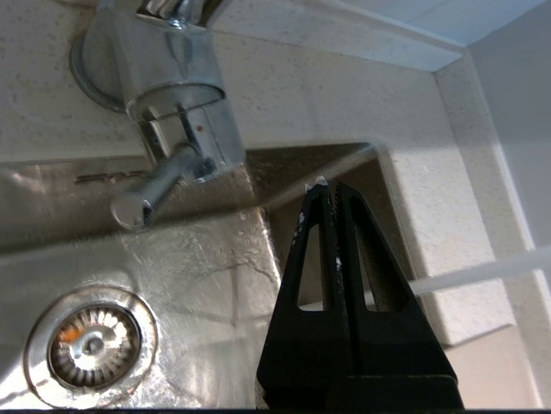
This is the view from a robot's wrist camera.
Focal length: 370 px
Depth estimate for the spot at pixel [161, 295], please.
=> Approximately 0.435 metres.
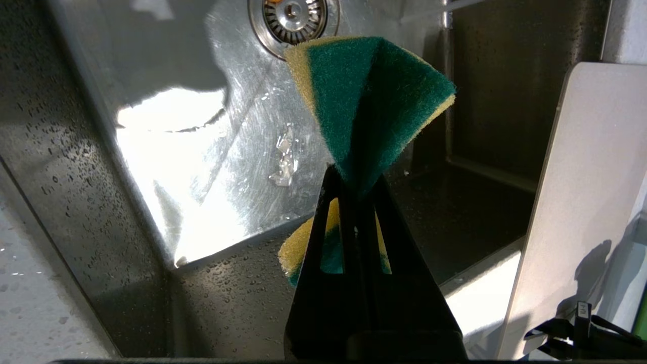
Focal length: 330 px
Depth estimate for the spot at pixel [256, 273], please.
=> Approximately 0.394 metres.
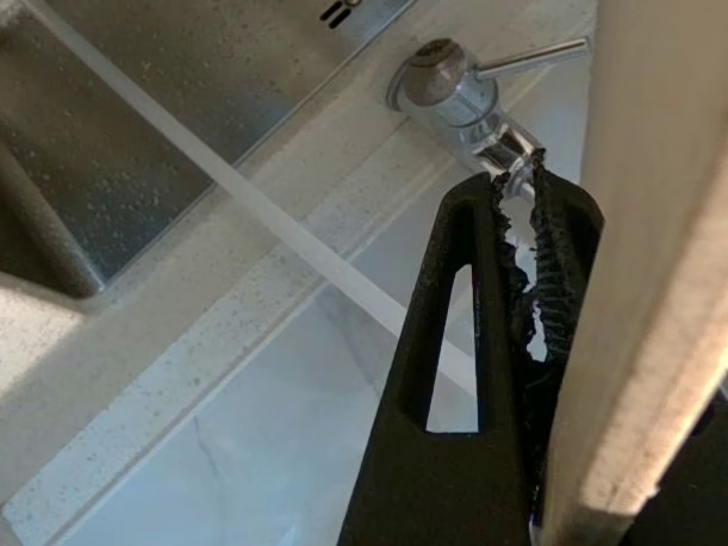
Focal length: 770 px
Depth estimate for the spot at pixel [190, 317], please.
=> Approximately 0.542 metres.
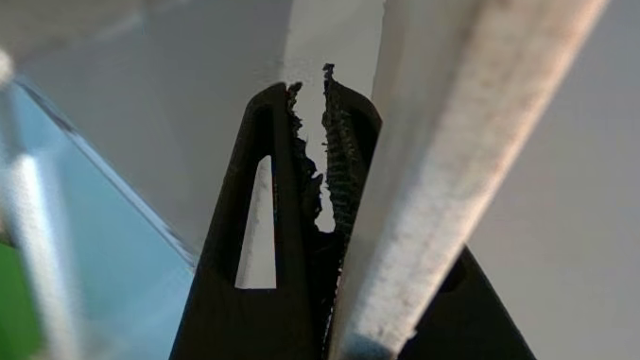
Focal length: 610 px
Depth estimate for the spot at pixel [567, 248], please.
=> Approximately 0.284 metres.
